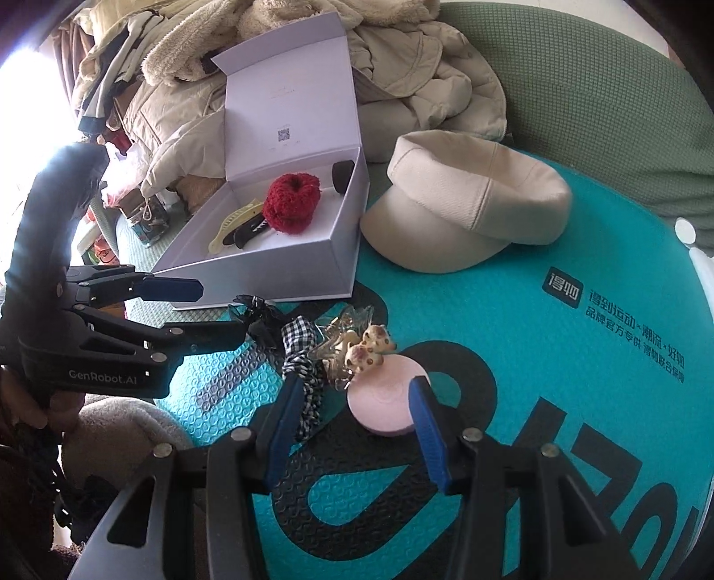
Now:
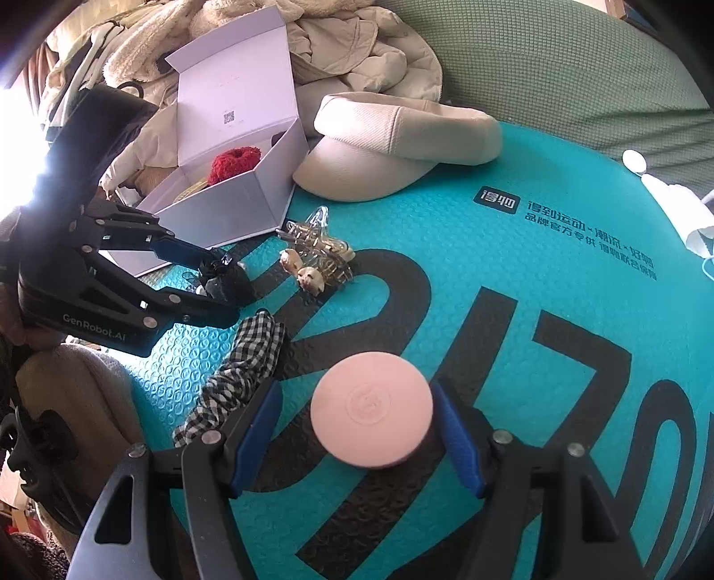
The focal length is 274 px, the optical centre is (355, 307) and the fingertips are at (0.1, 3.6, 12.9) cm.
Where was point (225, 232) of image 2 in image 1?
[288, 289]
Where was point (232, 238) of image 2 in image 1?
[295, 296]
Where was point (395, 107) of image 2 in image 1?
[484, 181]
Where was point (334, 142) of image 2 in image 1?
[411, 202]
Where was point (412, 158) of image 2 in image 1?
[492, 237]
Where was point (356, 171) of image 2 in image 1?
[431, 240]
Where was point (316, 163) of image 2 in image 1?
[388, 221]
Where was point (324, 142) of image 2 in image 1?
[398, 198]
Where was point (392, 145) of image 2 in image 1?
[477, 223]
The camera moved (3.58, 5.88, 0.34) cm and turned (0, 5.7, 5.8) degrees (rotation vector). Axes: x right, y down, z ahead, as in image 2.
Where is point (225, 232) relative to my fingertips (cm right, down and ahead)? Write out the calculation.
Same point in image 1: (288, 289)
Lens distortion: too large to triangulate
Depth ≈ 21.9 cm
Right of the camera ≈ -11.7 cm
Down from the camera ≈ -6.7 cm
From the fingertips = (right, down, depth) - fingertips = (-11.7, -6.7, 21.9) - (0.1, 3.6, 12.9) = (-11.8, -10.3, 9.0) cm
Between the fingers? no
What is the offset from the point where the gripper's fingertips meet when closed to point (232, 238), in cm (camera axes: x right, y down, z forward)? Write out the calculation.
Same point in image 1: (295, 296)
Lens distortion: too large to triangulate
Depth ≈ 22.4 cm
Right of the camera ≈ -11.1 cm
Down from the camera ≈ -6.2 cm
From the fingertips = (right, down, depth) - fingertips = (-11.1, -6.2, 22.4) - (0.1, 3.6, 12.9) = (-11.2, -9.8, 9.5) cm
Between the fingers? no
